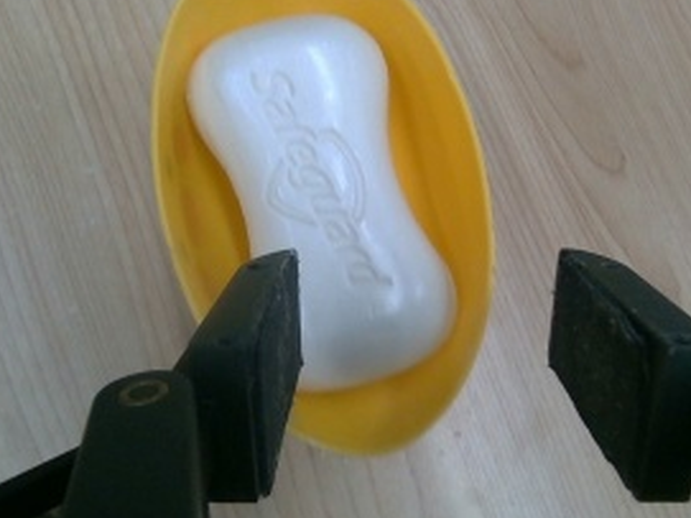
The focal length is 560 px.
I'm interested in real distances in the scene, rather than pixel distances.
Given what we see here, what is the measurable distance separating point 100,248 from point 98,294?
0.047 ft

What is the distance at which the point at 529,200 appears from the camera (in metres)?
0.190

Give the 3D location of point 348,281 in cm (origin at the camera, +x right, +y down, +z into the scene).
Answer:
(0.1, 0.6, 13.4)

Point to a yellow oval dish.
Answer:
(455,177)

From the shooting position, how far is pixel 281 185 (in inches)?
5.49

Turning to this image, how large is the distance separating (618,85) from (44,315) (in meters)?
0.210

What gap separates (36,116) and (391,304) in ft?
0.435

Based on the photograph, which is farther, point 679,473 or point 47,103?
point 47,103

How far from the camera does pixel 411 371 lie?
13.8 cm

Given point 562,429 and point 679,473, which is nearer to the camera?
point 679,473

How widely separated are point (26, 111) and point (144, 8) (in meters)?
0.050

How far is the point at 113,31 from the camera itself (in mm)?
188

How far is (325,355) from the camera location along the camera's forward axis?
4.95 inches

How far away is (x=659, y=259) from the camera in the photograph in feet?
0.621

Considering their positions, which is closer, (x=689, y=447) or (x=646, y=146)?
(x=689, y=447)

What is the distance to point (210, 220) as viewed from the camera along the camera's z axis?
15.6 centimetres

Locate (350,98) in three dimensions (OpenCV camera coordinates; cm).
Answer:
(0.2, -4.1, 14.3)

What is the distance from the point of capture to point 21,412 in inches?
6.69
